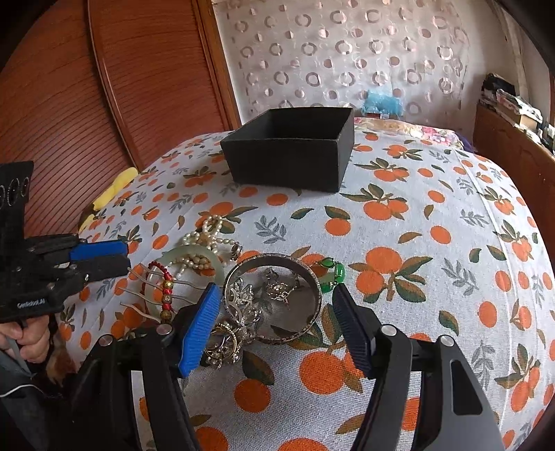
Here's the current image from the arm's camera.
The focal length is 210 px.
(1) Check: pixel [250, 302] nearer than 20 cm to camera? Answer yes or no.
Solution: yes
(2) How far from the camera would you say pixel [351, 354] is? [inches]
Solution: It's about 3.1 in away.
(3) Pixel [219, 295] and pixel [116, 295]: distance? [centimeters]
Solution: Around 13.9 cm, point to point.
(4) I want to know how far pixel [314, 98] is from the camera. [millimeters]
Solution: It's 1738 mm away.
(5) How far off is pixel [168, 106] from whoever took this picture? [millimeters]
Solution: It's 837 mm away.
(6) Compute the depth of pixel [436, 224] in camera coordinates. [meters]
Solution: Looks like 0.151 m.
